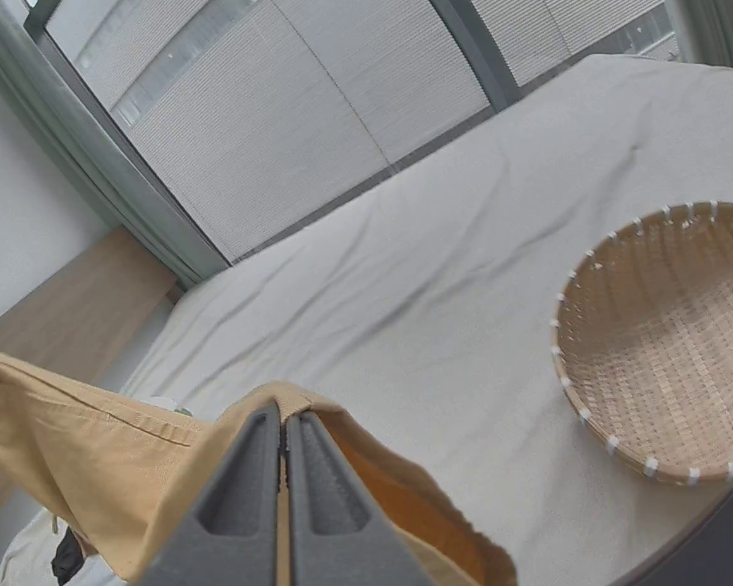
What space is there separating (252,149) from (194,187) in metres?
0.354

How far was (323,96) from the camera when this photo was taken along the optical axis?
1111 millimetres

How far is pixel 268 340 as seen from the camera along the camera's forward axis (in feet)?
2.398

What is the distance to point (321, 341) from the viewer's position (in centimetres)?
62.8

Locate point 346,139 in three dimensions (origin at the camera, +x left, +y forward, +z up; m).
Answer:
(0.060, 1.209, 0.603)

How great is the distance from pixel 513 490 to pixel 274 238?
1372 mm

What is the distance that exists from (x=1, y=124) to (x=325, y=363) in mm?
1756

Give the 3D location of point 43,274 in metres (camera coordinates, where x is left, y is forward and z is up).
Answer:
(1.214, 0.860, 0.020)

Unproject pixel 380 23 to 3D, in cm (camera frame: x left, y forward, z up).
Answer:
(-10.6, 95.7, 95.6)

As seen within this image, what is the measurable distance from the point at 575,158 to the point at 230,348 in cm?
89.2

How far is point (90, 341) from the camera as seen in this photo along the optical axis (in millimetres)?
923

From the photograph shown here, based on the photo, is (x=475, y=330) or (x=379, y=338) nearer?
(x=475, y=330)

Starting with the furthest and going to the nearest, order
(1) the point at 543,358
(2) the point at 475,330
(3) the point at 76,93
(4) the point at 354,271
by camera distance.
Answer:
(3) the point at 76,93 → (4) the point at 354,271 → (2) the point at 475,330 → (1) the point at 543,358

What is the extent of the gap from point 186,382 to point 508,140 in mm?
1069

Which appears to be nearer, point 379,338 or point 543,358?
point 543,358

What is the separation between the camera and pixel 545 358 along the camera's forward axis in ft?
1.228

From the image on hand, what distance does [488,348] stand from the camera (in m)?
0.430

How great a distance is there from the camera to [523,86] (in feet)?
3.281

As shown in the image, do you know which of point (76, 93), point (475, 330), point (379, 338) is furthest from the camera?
point (76, 93)

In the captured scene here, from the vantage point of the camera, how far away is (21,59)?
2.139 feet

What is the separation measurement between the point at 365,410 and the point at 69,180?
1.636 metres

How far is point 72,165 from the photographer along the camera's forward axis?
1003mm

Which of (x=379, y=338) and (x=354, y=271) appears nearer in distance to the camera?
(x=379, y=338)
